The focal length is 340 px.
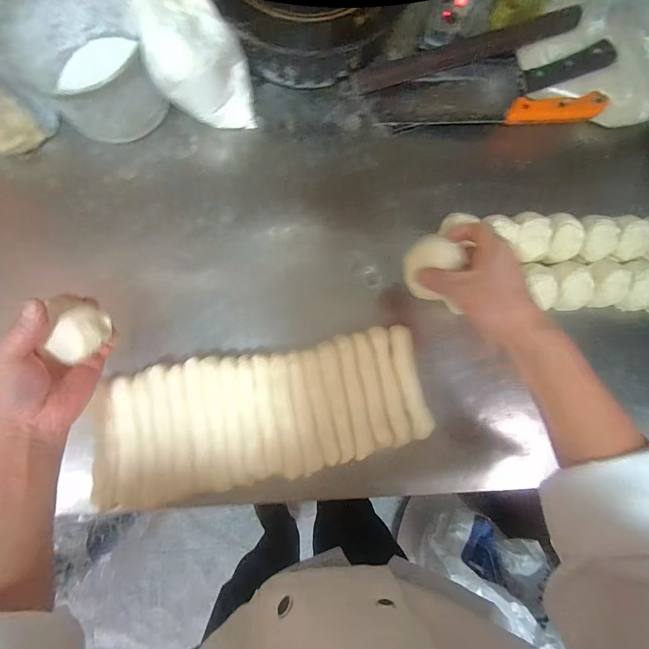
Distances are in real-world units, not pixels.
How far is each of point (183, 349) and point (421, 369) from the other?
0.30 m

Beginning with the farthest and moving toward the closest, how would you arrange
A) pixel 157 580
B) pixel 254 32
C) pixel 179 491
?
pixel 157 580, pixel 254 32, pixel 179 491

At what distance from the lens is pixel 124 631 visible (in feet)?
3.36

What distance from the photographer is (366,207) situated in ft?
1.45

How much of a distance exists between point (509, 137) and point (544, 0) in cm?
16.7

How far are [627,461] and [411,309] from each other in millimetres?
250

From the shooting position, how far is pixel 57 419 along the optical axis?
0.28 metres

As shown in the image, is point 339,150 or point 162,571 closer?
point 339,150

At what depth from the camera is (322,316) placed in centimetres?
41.1

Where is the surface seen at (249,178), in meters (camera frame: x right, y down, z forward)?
(-0.098, -0.191, 0.441)

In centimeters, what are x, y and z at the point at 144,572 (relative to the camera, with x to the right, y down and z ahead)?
(-56.0, 77.1, 104.9)

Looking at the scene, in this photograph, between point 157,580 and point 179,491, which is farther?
point 157,580

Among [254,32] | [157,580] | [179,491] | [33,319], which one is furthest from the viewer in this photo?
[157,580]

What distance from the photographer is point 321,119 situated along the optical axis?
45.6 centimetres

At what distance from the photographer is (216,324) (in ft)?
1.37

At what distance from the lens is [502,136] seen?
0.45 metres

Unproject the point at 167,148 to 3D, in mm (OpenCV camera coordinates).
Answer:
(-202, -227, 435)

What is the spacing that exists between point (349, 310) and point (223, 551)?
3.489 feet

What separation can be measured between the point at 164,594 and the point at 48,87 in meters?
1.32

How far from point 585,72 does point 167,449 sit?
0.70m

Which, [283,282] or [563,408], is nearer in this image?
[563,408]

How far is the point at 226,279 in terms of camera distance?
42.6 centimetres

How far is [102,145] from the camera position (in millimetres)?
432
